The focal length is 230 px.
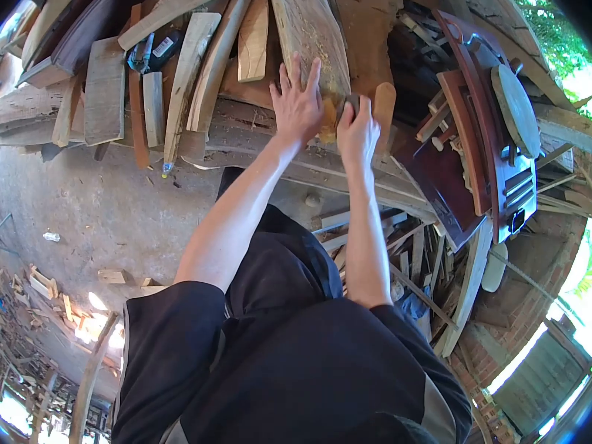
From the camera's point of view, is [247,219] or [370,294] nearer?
[247,219]

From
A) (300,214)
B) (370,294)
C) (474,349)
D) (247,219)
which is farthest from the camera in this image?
(474,349)

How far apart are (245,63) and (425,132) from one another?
18.38 inches

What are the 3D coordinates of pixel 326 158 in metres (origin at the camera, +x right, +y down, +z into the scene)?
(0.095, -0.195, 0.676)

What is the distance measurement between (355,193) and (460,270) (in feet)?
7.588

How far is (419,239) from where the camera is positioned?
1.569 meters

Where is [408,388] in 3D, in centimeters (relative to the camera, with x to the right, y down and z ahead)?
(12.5, 18.0, 17.6)

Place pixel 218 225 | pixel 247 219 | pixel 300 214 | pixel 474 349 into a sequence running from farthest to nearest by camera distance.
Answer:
pixel 474 349 > pixel 300 214 > pixel 247 219 > pixel 218 225

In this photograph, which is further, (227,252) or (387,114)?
(387,114)

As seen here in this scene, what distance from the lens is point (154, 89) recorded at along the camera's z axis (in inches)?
14.10

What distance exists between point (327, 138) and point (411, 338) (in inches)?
15.53

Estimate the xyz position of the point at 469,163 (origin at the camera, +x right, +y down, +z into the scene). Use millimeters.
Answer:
(454, -155, 449)

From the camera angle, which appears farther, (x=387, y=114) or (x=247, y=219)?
(x=387, y=114)

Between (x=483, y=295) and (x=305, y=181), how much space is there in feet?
7.882

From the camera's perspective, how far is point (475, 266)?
1.091m

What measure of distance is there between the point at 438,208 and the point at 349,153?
41.5 cm

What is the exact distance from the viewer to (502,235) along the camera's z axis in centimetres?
44.7

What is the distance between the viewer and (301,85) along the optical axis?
1.236 feet

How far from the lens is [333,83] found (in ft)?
1.305

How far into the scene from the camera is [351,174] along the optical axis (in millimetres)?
394

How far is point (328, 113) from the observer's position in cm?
40.8

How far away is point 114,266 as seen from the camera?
1361mm

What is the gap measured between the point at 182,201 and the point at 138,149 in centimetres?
97.1
